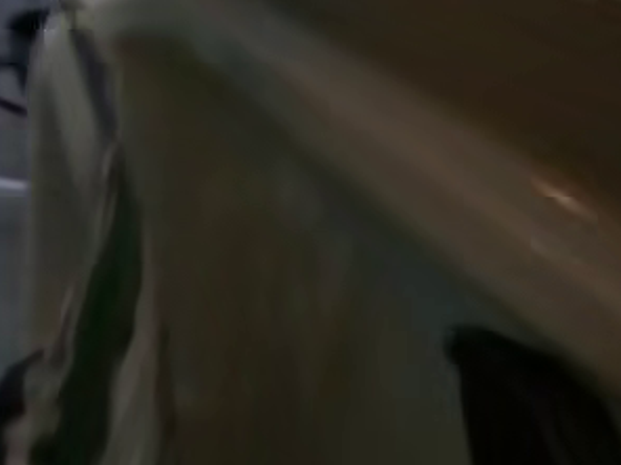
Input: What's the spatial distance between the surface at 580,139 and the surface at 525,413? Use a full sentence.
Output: Going straight from the surface at 580,139 to the surface at 525,413 covers 3.0 cm.
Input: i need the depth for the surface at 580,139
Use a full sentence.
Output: The depth of the surface at 580,139 is 9.7 cm.
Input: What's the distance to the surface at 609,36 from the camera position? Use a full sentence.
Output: The camera is separated from the surface at 609,36 by 9.2 cm.
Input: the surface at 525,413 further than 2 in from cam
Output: Yes.
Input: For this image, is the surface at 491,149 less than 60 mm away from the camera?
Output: No.
